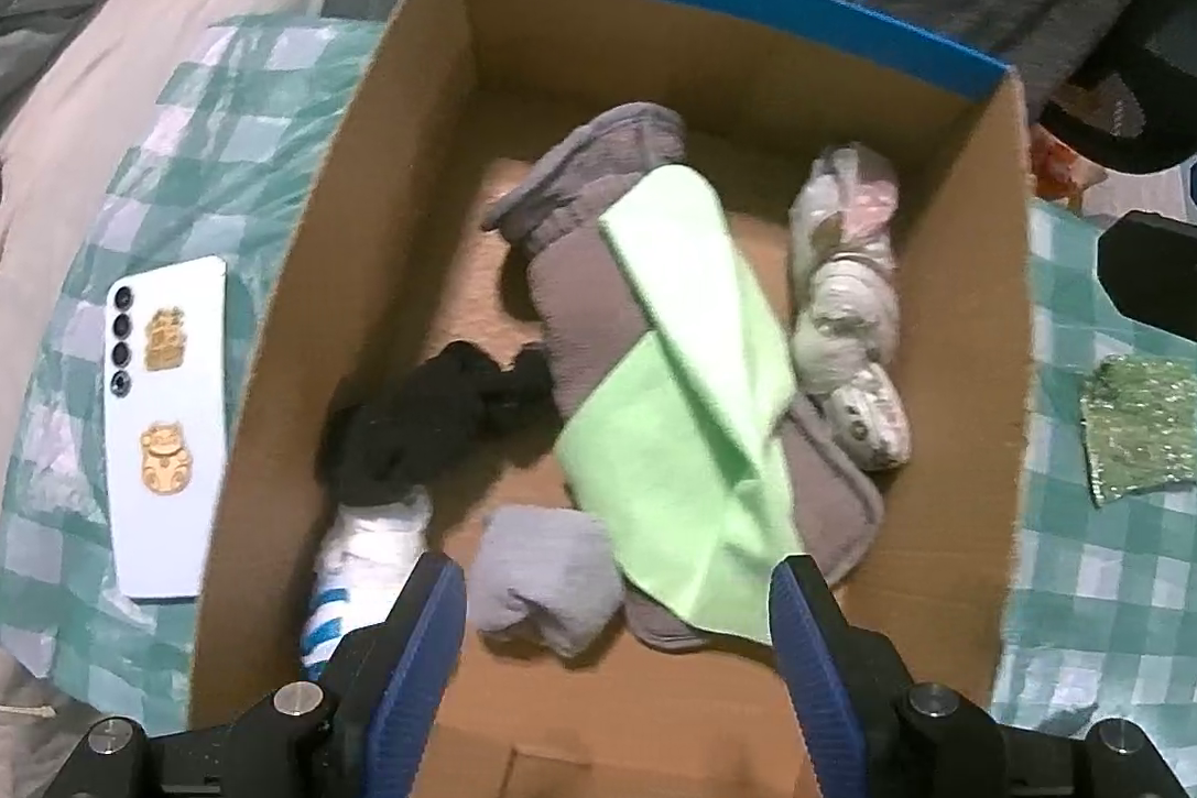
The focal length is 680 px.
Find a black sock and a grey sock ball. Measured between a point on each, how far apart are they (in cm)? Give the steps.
Black sock: pixel (409, 422), depth ~ 23.5 cm
Grey sock ball: pixel (541, 576), depth ~ 22.4 cm
Offset across the image ~ 7.1 cm
Depth offset = 23.5 - 22.4 = 1.1 cm
Distance = sqrt(offset across the image**2 + depth offset**2) = sqrt(7.1**2 + 1.1**2) = 7.2 cm
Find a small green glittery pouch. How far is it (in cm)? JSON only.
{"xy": [1146, 433], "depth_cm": 29.0}
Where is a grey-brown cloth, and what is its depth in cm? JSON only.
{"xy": [585, 301], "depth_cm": 23.8}
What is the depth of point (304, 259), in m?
0.187
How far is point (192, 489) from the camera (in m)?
0.263
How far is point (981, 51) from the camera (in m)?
0.502
